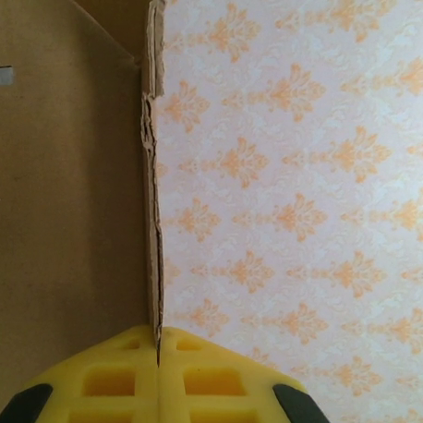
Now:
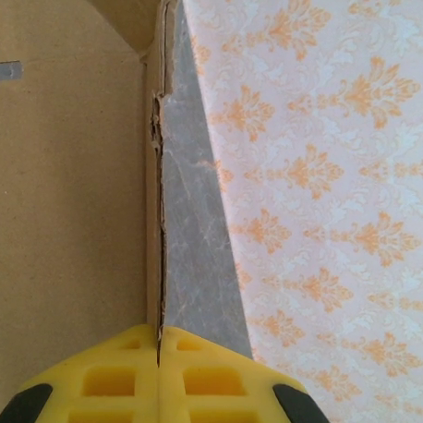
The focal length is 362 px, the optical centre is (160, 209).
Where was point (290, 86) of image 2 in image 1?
[180, 151]
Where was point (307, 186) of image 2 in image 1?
[193, 231]
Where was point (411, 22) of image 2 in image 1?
[262, 117]
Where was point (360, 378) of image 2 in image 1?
hidden
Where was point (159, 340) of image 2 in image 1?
on the gripper
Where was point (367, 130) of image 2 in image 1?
[236, 189]
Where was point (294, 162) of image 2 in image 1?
[183, 211]
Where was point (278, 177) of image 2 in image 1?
[170, 224]
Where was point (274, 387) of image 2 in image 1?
on the gripper
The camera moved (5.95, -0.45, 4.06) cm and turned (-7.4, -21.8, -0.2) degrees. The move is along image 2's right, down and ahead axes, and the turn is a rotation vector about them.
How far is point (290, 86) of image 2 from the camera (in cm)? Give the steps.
In image 1: (180, 151)
Lens distortion: small
Corrected for the turn = (180, 151) rotated by (7.4, 21.8, 0.2) degrees = (332, 93)
Disparity in x = 332 − 290 = 42 px
Pixels from centre = 332 − 160 = 172 px
Depth = (focal length × move right − pixels from centre × move ahead) ÷ disparity = (362 × 5.95 − 172 × 4.06) ÷ 42 = (2153.9 − 698.32) ÷ 42 = 1455.58 ÷ 42 = 34.7 cm
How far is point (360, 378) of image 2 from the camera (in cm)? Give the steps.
In image 1: hidden, so can't triangulate
Depth by eye ≈ 43.4 cm
